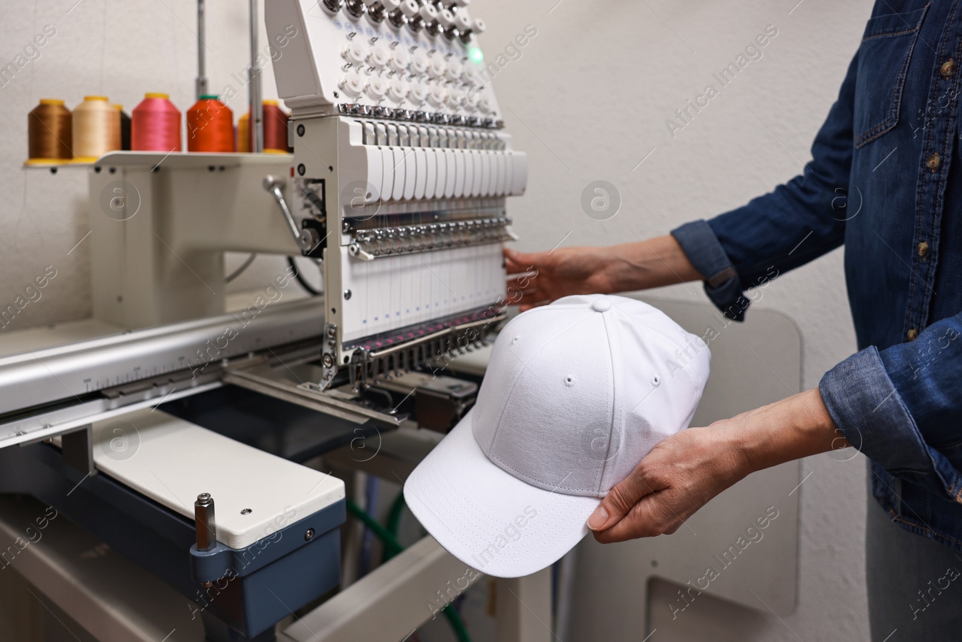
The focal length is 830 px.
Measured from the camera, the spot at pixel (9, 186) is 1204mm away.
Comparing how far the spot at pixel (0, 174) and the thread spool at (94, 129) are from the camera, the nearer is the thread spool at (94, 129).
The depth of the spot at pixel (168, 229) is 1085mm.
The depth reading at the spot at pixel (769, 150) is 1299mm.
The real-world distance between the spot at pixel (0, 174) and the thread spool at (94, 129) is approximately 278mm.
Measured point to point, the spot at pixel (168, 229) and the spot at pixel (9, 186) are 310mm apart.
